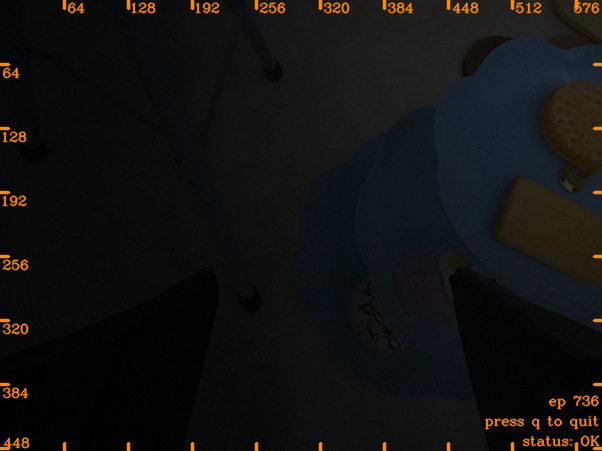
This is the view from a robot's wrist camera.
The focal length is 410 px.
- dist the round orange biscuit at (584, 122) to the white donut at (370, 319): 0.214 m.
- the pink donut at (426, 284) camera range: 0.252 m.
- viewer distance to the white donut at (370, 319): 0.339 m.
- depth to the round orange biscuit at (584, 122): 0.195 m.
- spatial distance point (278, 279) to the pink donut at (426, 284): 0.161 m.
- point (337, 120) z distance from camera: 0.437 m.
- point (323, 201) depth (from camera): 0.390 m.
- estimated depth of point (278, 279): 0.379 m.
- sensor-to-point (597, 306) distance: 0.175 m.
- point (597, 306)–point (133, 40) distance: 0.240 m.
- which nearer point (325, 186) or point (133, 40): Point (133, 40).
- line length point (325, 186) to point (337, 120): 0.090 m.
